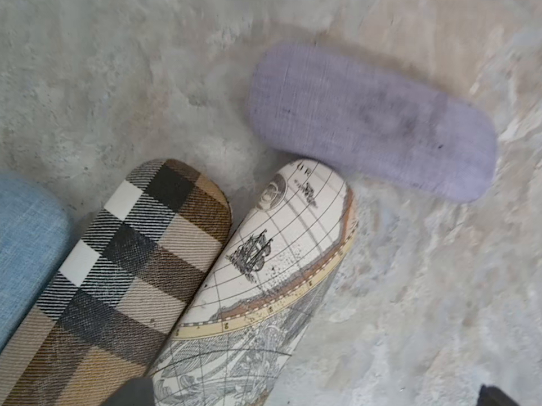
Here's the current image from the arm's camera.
**Question:** In the gripper's frame of reference, is the purple case at (339, 110) up or down from the jaws' axis, and how much? Answer in centimeters. Answer in JSON. Positive means down.
**Answer:** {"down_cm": -2.1}

**Question:** Tell me which way, left or right, the TCP should go for the purple case at (339, 110). Answer in JSON.
**Answer:** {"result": "right"}

**Question:** Does the ray from the fingers go within 5 cm of the plaid case at (91, 335)? Answer in JSON.
**Answer:** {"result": false}

**Question:** how far ahead along the gripper direction is the purple case at (339, 110)
Answer in centimeters. Answer in JSON.
**Answer:** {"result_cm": 14.8}

**Question:** tcp to the plaid case at (91, 335) along the approach axis, how far
Answer in centimeters. Answer in JSON.
**Answer:** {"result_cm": 6.2}

